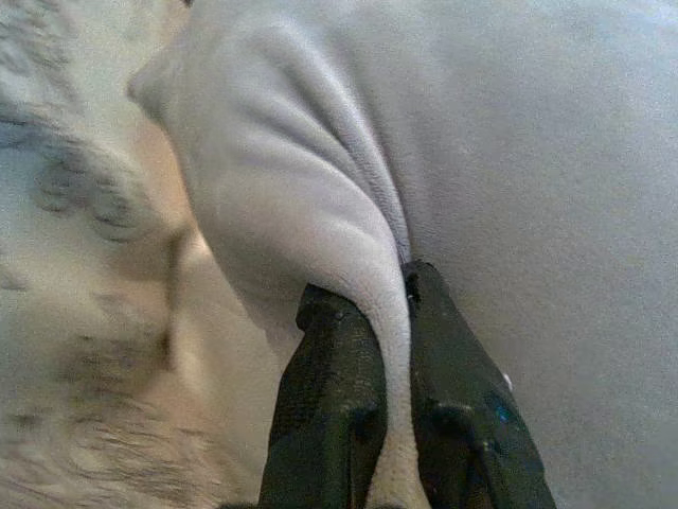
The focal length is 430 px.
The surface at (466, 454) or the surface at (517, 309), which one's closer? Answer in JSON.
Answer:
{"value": "surface at (466, 454)"}
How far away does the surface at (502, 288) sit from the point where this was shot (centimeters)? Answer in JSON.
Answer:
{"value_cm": 9}
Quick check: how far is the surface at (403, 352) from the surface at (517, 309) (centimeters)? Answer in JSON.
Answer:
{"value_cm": 4}
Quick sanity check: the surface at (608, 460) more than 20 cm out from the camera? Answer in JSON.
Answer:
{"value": false}
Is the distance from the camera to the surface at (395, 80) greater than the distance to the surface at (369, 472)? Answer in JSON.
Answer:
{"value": true}
